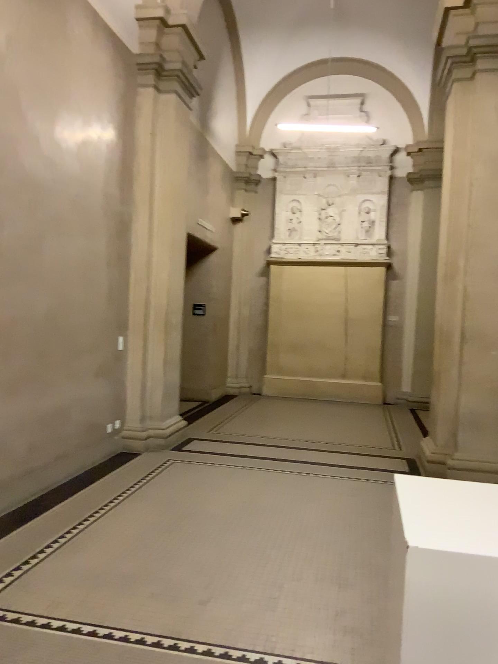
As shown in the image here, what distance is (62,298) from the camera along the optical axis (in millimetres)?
4664

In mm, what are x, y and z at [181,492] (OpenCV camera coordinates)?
(-563, 1338, 4527)

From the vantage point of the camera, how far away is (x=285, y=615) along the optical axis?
2.75 meters

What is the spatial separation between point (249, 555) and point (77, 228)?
3149 mm

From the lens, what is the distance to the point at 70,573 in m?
3.11

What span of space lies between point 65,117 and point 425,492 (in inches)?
171

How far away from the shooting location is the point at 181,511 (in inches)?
162

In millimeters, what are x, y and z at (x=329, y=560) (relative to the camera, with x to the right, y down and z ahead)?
(485, 1407, 3367)

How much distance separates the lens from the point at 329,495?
4.59 meters

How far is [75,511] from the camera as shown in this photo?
405 centimetres

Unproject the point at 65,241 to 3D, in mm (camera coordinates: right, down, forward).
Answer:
(-1575, -755, 4684)

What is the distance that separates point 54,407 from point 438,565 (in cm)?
392

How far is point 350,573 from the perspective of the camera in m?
3.21

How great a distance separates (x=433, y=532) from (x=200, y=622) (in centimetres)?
173

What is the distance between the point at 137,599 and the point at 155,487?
1.80 meters

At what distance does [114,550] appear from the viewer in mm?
3422

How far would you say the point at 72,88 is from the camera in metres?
4.81
